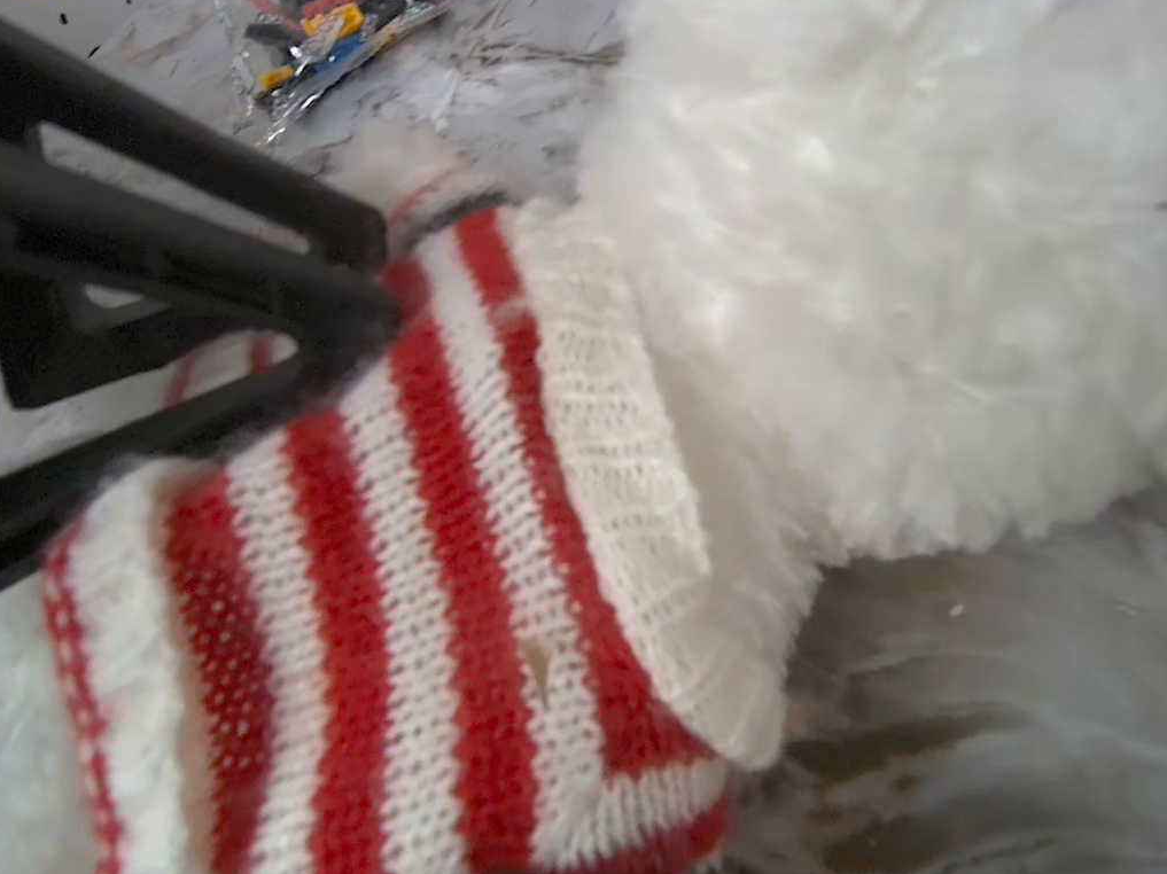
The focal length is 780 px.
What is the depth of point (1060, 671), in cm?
14.0
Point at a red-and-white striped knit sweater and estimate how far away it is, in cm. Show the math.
Location: (376, 720)
Edges: (94, 818), (613, 609)
Size in the image = sqrt((613 - 94)**2 + (818 - 609)**2) = 560 px
Actual size ~ 7.2 cm
Depth = focal length * actual size / size in the image = 780 * 7.2 / 560 = 10.0 cm
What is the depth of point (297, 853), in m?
0.10
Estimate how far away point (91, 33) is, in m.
0.57
